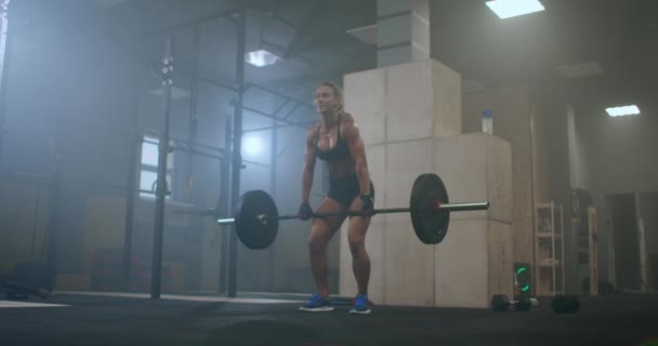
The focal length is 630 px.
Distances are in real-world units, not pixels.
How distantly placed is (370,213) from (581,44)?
670 cm

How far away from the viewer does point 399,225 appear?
5332mm

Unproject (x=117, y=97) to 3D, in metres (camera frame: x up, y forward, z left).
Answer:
(1.21, 10.06, 3.40)

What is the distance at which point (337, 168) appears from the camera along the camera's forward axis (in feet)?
12.6

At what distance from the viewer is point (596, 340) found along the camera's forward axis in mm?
2424

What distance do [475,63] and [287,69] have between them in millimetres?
3169

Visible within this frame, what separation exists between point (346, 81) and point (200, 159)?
6870 millimetres

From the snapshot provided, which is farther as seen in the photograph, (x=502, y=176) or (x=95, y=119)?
(x=95, y=119)

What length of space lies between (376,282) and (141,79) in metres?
6.60

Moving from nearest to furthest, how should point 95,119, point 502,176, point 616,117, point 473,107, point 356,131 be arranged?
point 356,131, point 502,176, point 473,107, point 95,119, point 616,117

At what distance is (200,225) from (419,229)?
9.13m

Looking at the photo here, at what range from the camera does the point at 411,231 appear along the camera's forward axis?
527 centimetres

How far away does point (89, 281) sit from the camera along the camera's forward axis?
343 inches

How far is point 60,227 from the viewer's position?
909 cm

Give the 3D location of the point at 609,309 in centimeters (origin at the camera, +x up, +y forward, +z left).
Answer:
(-108, 493, -221)

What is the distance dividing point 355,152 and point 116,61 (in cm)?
750

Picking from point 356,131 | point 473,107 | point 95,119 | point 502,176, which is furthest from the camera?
point 95,119

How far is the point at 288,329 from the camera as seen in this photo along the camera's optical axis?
2.57m

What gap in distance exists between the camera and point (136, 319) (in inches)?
120

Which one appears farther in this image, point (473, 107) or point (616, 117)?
point (616, 117)

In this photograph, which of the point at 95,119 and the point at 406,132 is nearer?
the point at 406,132

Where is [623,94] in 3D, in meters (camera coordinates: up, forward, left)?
(1.39, 11.11, -5.22)

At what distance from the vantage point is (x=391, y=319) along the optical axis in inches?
131
